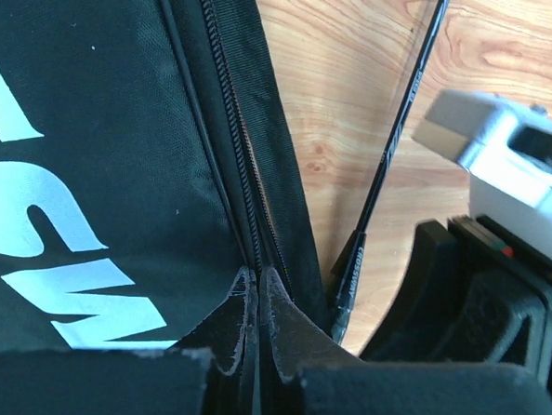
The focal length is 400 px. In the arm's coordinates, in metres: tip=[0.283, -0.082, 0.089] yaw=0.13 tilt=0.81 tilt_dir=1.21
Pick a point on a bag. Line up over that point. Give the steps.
Bag: pixel (81, 188)
Where the gripper would land: (202, 238)
Offset right in the picture ≈ -0.055 m
Offset up in the picture ≈ 0.026 m
Picture right, in the arm's axes = (cos(yaw), sin(yaw)) = (cos(0.13), sin(0.13)) = (0.992, 0.130)
Picture up, in the arm's axes = (-sin(yaw), cos(yaw)) = (-0.130, 0.992)
Move = offset right · picture right + offset up · picture up = -0.055 · (0.992, 0.130) + 0.026 · (-0.130, 0.992) = (-0.058, 0.019) m
Goal = tip + move = (0.283, -0.082) + (-0.058, 0.019) = (0.225, -0.063) m
Length of the move = √((-0.058)² + 0.019²) = 0.061 m
Lined up to begin with (within 0.02 m)? 0.061 ≥ 0.02, so no
